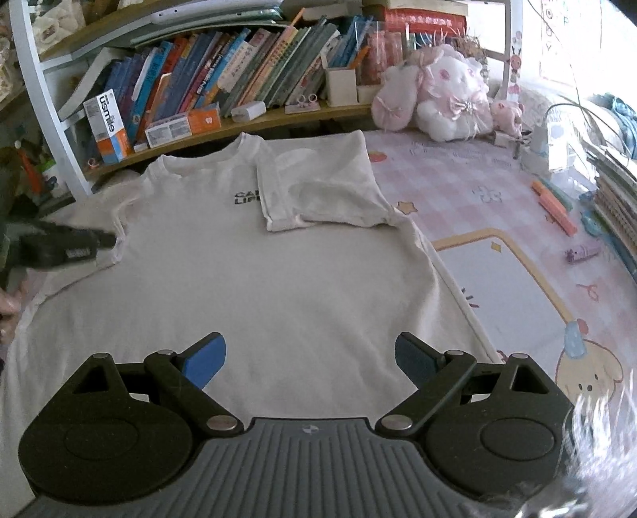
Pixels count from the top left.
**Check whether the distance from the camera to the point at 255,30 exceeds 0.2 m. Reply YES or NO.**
YES.

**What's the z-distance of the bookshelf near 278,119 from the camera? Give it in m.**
About 0.487 m.

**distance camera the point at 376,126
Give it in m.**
About 0.519 m.

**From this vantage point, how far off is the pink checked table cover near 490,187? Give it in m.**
About 0.342 m.

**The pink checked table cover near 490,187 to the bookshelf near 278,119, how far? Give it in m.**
About 0.368 m.

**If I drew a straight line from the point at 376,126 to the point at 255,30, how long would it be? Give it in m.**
About 0.307 m.

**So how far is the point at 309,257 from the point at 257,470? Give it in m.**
About 0.242 m.

